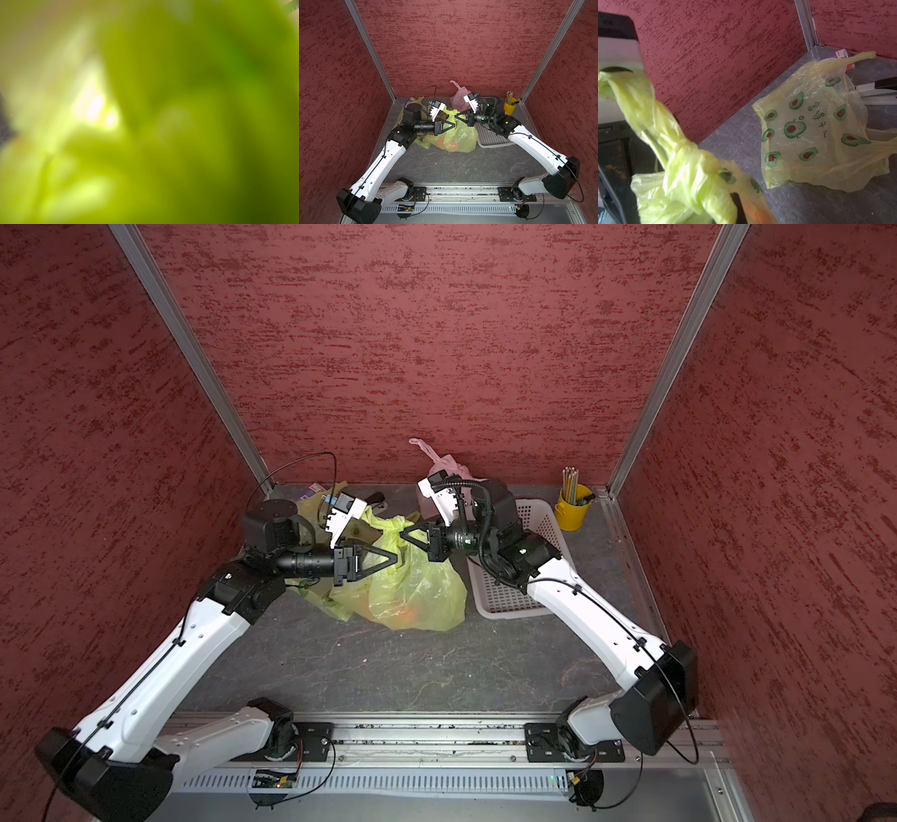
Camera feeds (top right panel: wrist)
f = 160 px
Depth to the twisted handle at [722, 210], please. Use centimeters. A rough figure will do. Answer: 7
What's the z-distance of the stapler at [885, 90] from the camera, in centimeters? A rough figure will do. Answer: 44
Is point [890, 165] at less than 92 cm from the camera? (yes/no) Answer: yes
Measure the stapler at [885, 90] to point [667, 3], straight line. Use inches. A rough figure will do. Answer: 25
